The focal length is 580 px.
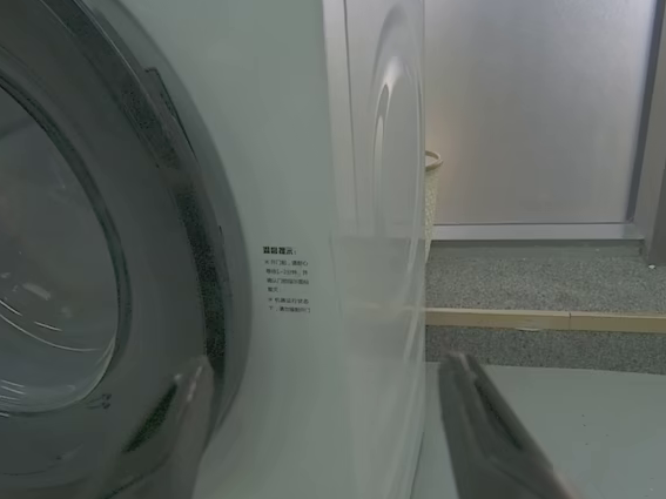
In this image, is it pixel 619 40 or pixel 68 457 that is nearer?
pixel 68 457

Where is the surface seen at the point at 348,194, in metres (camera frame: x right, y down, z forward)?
(0.009, -0.035, 0.375)

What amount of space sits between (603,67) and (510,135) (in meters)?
0.218

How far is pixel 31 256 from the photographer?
0.461 m

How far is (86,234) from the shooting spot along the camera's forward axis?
429 mm

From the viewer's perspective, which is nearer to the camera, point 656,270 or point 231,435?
point 231,435

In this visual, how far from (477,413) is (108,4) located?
13.43 inches

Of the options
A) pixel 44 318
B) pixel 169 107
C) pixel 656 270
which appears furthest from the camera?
pixel 656 270

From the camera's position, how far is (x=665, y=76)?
1.115m

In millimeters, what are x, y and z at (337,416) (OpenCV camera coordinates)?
(2, 119, 407)

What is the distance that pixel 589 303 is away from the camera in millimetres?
1049

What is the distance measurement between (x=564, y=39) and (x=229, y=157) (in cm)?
105.2

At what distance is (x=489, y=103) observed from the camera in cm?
126.7

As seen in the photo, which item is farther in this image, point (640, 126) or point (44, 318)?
point (640, 126)

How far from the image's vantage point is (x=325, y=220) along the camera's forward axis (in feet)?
1.169

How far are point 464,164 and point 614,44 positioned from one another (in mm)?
372

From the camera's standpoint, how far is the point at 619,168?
1.262 m

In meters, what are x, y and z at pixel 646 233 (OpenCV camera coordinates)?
(0.630, -0.032, 1.181)

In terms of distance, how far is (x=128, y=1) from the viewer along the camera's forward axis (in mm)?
338

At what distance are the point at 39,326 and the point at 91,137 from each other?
0.726 feet

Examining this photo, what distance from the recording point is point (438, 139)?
4.308 feet

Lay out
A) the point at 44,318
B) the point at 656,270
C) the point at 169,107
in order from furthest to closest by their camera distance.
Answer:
1. the point at 656,270
2. the point at 44,318
3. the point at 169,107

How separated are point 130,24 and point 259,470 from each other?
0.327m
